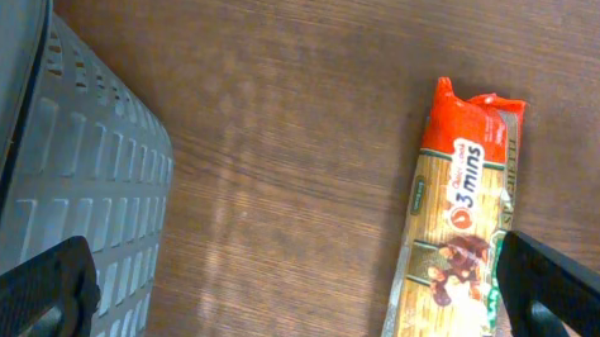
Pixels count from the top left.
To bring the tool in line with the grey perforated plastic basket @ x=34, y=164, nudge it left.
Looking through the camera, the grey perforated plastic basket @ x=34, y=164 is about 5.9 in away.
